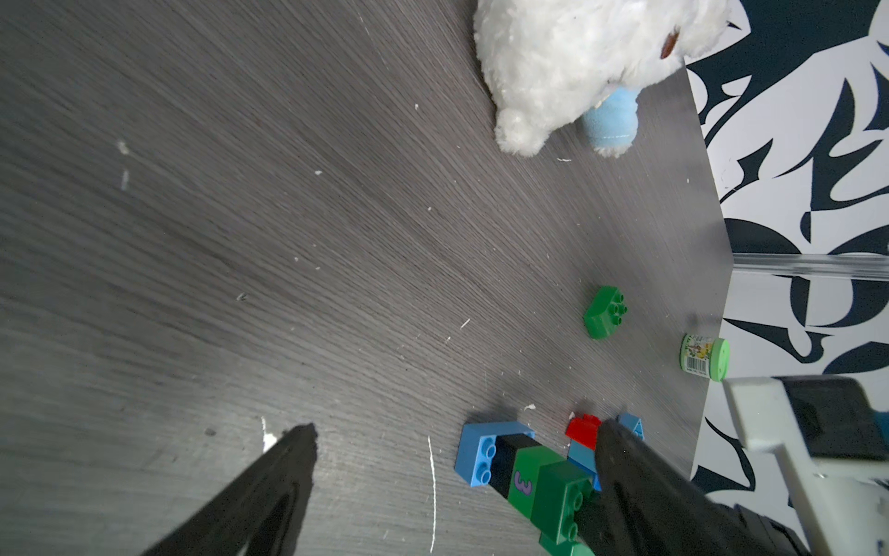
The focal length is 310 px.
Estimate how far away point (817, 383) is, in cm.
14.2
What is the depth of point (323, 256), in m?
0.160
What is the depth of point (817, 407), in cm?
13.8
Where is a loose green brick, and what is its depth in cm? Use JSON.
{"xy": [603, 313], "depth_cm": 31.6}
